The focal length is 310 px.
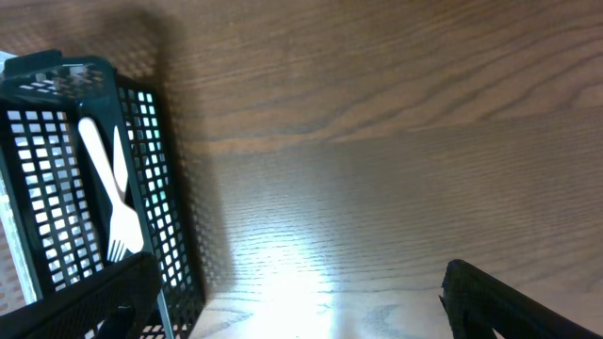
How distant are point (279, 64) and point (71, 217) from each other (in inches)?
10.72

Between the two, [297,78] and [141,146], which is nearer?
[141,146]

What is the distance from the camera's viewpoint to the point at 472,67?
0.928ft

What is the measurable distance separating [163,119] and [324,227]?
0.683 feet

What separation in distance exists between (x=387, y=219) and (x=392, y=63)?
155mm

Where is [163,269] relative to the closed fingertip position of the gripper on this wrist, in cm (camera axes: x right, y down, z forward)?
(-12.3, 5.8, 18.3)

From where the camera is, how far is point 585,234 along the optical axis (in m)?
0.289

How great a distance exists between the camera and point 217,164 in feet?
1.086

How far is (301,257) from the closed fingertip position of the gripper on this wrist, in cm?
24.6

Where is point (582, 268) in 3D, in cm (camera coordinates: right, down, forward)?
(27.5, 9.8, 29.4)

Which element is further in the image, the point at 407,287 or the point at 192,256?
the point at 192,256

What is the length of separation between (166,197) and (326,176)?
0.163m

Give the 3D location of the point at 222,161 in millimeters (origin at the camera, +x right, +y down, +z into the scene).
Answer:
(-82, -7, 330)

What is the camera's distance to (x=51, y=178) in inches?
12.01

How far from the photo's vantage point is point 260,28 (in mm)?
305

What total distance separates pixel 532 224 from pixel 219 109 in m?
0.334

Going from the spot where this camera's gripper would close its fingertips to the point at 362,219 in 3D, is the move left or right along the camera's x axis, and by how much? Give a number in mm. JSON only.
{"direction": "right", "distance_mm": 66}

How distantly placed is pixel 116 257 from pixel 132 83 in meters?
0.201

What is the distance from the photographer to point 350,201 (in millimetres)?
316

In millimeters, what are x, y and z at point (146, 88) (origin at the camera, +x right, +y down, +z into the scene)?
(-152, -80, 304)

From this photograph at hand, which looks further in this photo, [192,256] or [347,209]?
[192,256]

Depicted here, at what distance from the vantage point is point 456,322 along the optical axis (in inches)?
3.46

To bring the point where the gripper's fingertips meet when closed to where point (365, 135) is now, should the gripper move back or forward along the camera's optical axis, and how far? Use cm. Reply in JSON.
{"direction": "forward", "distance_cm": 21.0}

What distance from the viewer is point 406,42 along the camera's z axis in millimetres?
288

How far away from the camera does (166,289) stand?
27.9 cm
